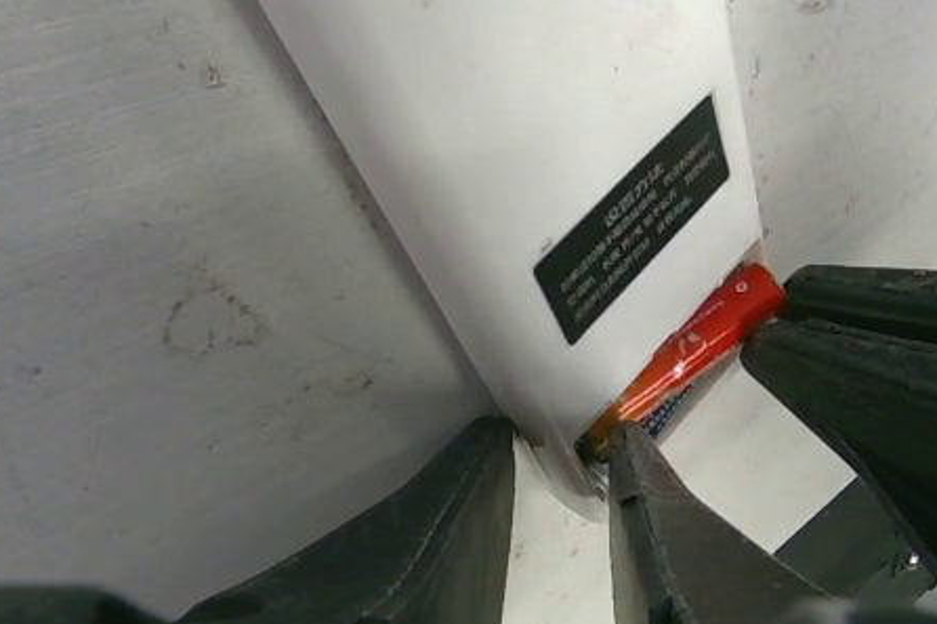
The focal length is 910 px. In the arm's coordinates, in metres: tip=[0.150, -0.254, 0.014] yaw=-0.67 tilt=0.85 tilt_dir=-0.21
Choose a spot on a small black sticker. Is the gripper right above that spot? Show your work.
Small black sticker: pixel (620, 236)
Where the gripper would land: (556, 433)
Offset right in the picture ≈ 0.004 m
Offset up in the picture ≈ 0.038 m
Picture right, in the arm's axes = (cos(yaw), sin(yaw)) = (cos(-0.67), sin(-0.67)) = (0.784, -0.621)
Picture up, in the arm's axes = (-sin(yaw), cos(yaw)) = (0.621, 0.784)
Move = offset right × picture right + offset up × picture up = 0.004 × (0.784, -0.621) + 0.038 × (0.621, 0.784) = (0.027, 0.027) m
Goal = tip + move = (0.150, -0.254) + (0.027, 0.027) = (0.177, -0.227) m
Length of the move = √(0.027² + 0.027²) = 0.038 m
Lined up (within 0.02 m)? 0.038 ≥ 0.02, so no
